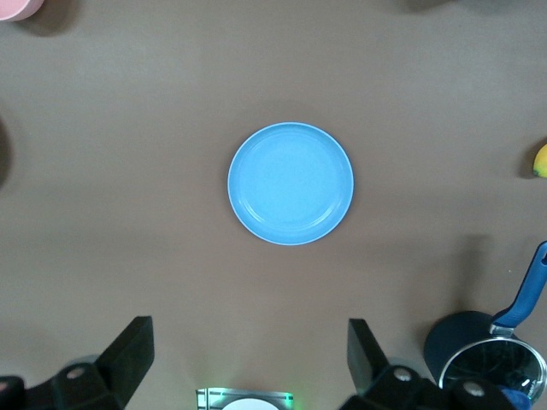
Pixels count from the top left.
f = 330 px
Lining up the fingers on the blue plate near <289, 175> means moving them 4cm right and 7cm up.
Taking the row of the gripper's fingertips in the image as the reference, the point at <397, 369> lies below it.
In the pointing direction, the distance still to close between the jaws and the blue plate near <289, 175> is 38cm.
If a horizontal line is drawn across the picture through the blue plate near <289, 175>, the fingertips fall below it.
